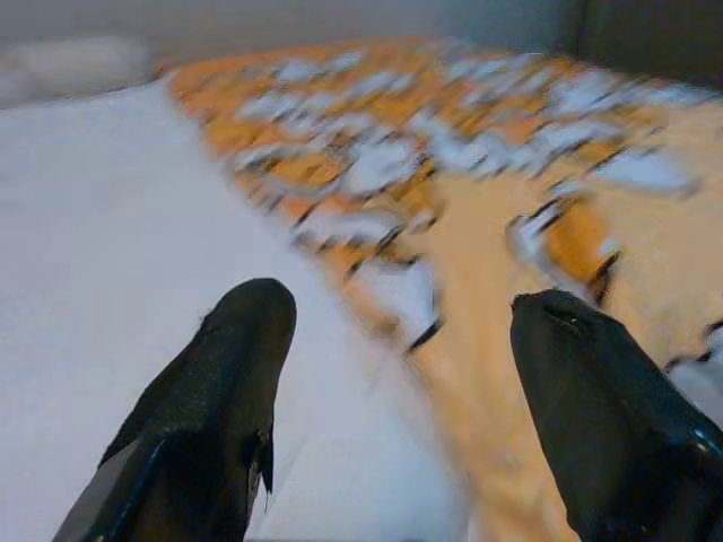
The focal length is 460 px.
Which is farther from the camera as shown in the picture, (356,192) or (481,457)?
(356,192)

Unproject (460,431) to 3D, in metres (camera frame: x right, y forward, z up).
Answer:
(0.066, 0.317, -0.109)

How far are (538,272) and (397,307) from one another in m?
0.14

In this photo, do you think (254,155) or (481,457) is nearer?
(481,457)

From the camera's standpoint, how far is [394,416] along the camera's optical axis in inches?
13.06

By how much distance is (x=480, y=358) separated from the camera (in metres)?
0.35

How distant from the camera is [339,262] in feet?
1.50

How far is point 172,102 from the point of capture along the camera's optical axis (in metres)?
0.92

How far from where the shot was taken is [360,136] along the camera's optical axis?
0.71 meters

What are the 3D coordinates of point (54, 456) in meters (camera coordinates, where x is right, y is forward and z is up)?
(-0.209, 0.309, -0.123)

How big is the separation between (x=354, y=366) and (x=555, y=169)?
0.41m

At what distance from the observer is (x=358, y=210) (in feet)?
1.69

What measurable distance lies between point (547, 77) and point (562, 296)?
3.394ft

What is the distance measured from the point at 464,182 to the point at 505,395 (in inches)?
12.57

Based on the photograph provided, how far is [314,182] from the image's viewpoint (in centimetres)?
58.8

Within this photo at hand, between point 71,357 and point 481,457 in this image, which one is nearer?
point 481,457

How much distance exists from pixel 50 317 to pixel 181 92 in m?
0.69

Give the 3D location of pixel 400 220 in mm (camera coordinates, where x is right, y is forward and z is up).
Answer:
(38, 490, 56)

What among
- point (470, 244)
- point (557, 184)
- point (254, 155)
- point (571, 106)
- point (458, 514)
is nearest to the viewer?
point (458, 514)

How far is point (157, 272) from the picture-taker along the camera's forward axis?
470 millimetres

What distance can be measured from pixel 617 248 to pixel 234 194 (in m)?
0.45

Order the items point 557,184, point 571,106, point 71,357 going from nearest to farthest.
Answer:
1. point 71,357
2. point 557,184
3. point 571,106

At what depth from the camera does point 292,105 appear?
2.844 ft
